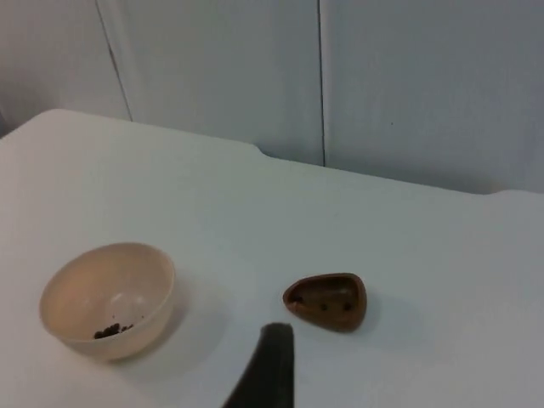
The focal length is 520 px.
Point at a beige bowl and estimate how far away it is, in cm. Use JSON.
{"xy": [89, 281], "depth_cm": 62.0}
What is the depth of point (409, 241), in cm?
68.3
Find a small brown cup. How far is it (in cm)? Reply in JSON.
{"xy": [327, 301], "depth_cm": 59.2}
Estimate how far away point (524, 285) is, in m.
0.607
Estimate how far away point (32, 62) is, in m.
1.029
